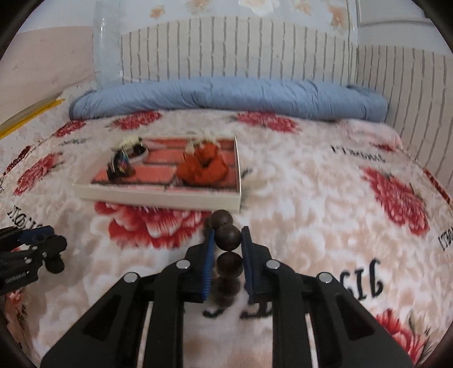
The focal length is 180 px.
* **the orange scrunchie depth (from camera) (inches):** 12
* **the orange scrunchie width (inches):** 3
